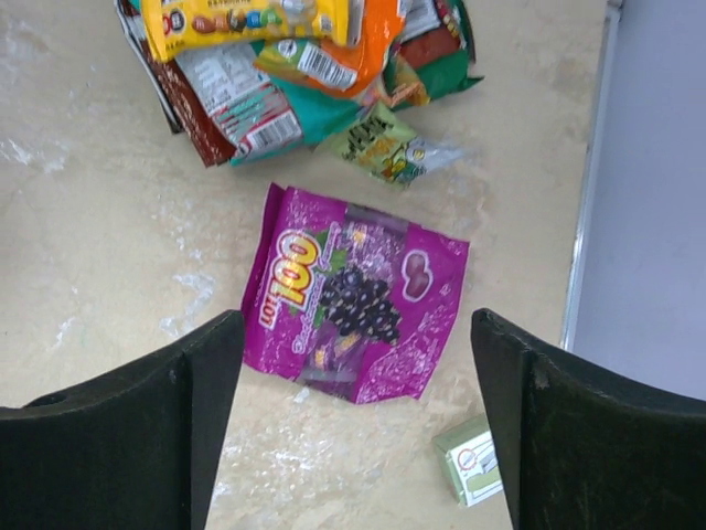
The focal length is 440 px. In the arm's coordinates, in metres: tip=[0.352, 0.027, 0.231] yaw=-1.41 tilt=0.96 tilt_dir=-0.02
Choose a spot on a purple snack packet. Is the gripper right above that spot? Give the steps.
Purple snack packet: at (351, 298)
Where the gripper would land: (304, 302)
Gap right in the picture ≈ 0.034 m
Gap up in the picture ≈ 0.003 m
Picture right, in the arm's axes = (cos(yaw), sin(yaw)) = (cos(-1.41), sin(-1.41)) = (0.160, -0.987)
Picture up, in the arm's axes = (-sin(yaw), cos(yaw)) = (0.987, 0.160)
Move = gap right * picture right + gap up * picture up = 0.034 * (0.160, -0.987) + 0.003 * (0.987, 0.160) = (0.008, -0.033) m
Goal = tip + move = (0.352, 0.027) + (0.008, -0.033) = (0.360, -0.006) m
Distance to move = sqrt(0.008^2 + (-0.033)^2) = 0.034 m
Lined up (within 0.02 m)? 0.034 >= 0.02, so no
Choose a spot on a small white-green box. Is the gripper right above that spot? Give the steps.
Small white-green box: at (464, 447)
Where the gripper would land: (304, 302)
Gap right in the picture ≈ 0.141 m
Gap up in the picture ≈ -0.125 m
Picture right, in the arm's axes = (cos(yaw), sin(yaw)) = (cos(-1.41), sin(-1.41)) = (0.160, -0.987)
Picture up, in the arm's axes = (-sin(yaw), cos(yaw)) = (0.987, 0.160)
Move = gap right * picture right + gap up * picture up = 0.141 * (0.160, -0.987) + (-0.125) * (0.987, 0.160) = (-0.101, -0.159) m
Goal = tip + move = (0.352, 0.027) + (-0.101, -0.159) = (0.251, -0.132) m
Distance to move = sqrt((-0.101)^2 + (-0.159)^2) = 0.188 m
Lined up (within 0.02 m)? 0.188 >= 0.02, so no
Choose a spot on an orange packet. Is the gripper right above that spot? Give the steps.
Orange packet: at (344, 72)
Where the gripper would land: (304, 302)
Gap right in the picture ≈ 0.019 m
Gap up in the picture ≈ 0.145 m
Picture right, in the arm's axes = (cos(yaw), sin(yaw)) = (cos(-1.41), sin(-1.41)) = (0.160, -0.987)
Picture up, in the arm's axes = (-sin(yaw), cos(yaw)) = (0.987, 0.160)
Move = gap right * picture right + gap up * picture up = 0.019 * (0.160, -0.987) + 0.145 * (0.987, 0.160) = (0.146, 0.004) m
Goal = tip + move = (0.352, 0.027) + (0.146, 0.004) = (0.498, 0.031) m
Distance to move = sqrt(0.146^2 + 0.004^2) = 0.146 m
Lined up (within 0.02 m)? 0.146 >= 0.02, so no
